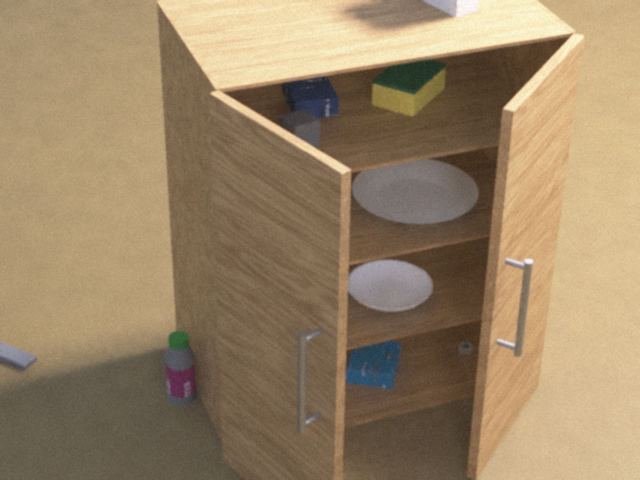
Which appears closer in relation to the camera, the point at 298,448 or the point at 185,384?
the point at 298,448

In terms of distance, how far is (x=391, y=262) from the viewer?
6.753 feet

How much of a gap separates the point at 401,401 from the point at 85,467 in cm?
47.8

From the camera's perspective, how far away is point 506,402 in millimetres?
1940

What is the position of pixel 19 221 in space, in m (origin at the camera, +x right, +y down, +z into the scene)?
(-0.544, -0.033, 2.457)

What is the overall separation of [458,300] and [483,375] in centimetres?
22.6

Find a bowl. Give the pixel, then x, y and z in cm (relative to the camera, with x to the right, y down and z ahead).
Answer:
[389, 285], at (10.4, 6.8, 203.7)

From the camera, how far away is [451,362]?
2125 mm

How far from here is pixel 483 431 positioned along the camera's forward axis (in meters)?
1.872

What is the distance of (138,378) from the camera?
2091 millimetres

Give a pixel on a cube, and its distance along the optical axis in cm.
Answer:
[302, 126], 177.1 cm

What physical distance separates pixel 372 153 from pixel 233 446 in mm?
458

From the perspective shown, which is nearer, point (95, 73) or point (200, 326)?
point (200, 326)

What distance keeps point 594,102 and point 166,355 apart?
1.268 metres

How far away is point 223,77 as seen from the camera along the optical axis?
5.408 feet

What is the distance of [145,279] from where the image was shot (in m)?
2.311

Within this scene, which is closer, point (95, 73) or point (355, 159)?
point (355, 159)

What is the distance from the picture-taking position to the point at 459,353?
2144mm

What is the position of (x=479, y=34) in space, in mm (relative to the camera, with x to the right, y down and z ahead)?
(207, -266, 1759)
